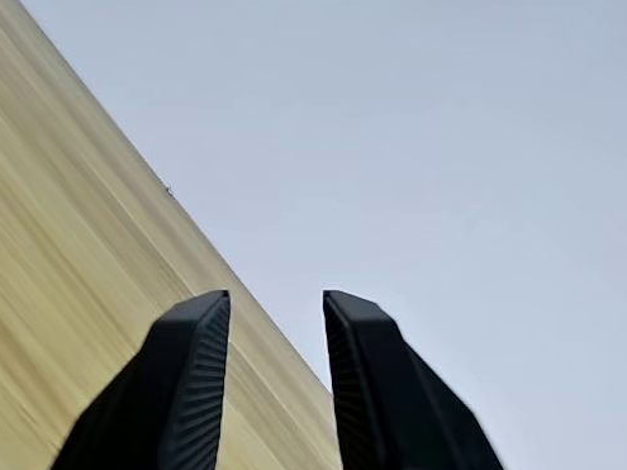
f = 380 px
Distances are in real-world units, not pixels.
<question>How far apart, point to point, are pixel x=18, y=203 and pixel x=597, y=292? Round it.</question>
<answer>About 78 cm</answer>
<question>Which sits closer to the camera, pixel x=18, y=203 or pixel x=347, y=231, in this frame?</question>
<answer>Pixel x=18, y=203</answer>
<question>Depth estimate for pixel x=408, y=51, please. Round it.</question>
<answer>About 63 cm</answer>
